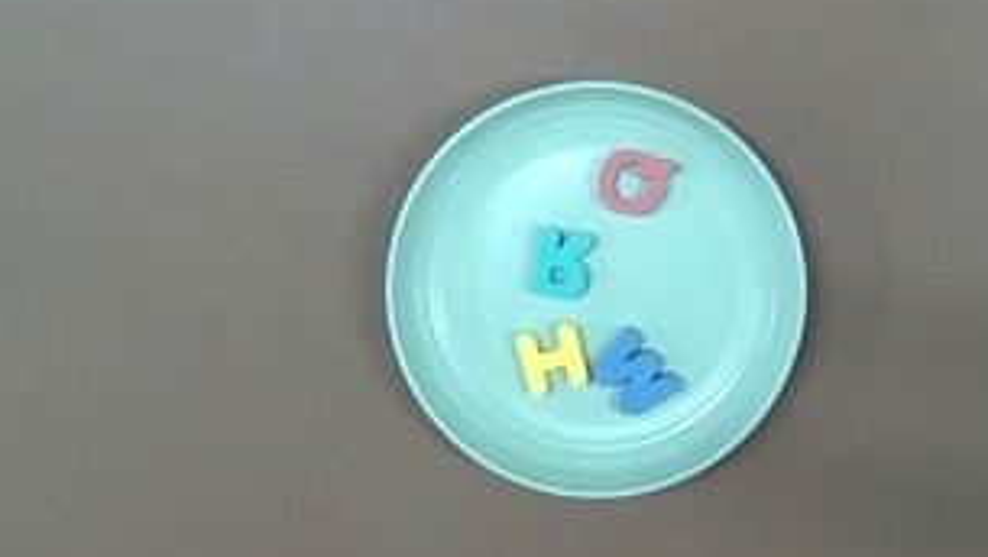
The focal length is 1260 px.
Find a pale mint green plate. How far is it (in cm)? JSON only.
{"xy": [698, 273], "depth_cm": 61.4}
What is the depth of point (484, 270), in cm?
61.6
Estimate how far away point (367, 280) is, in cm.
62.3
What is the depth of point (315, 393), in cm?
62.8
